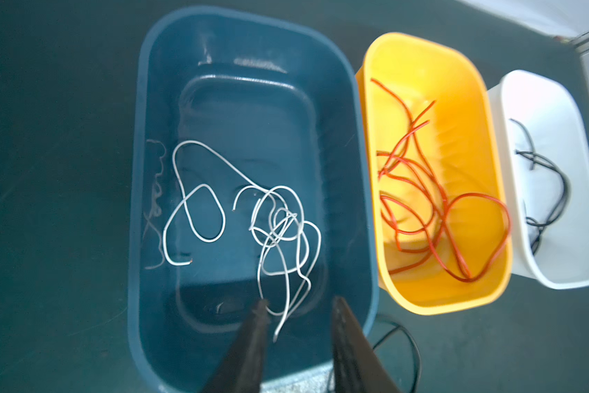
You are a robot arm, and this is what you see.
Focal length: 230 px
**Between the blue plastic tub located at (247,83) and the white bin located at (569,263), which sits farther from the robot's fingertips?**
The white bin

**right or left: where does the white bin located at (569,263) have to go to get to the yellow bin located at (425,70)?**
Left

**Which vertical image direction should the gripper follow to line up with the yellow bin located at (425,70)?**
Up

